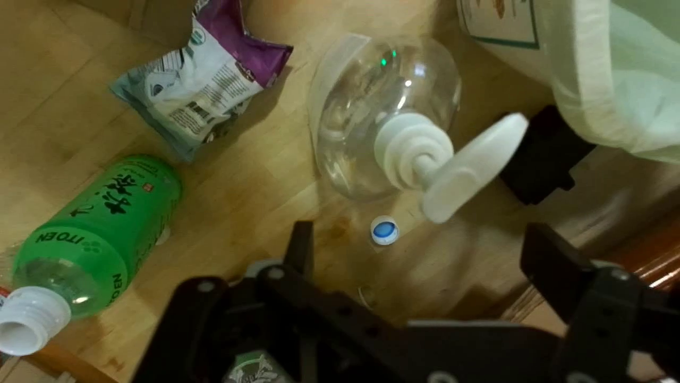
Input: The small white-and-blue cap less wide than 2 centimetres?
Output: no
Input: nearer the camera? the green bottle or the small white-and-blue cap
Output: the green bottle
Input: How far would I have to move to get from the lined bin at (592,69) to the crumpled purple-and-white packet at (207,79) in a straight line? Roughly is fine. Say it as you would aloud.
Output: twenty-five centimetres
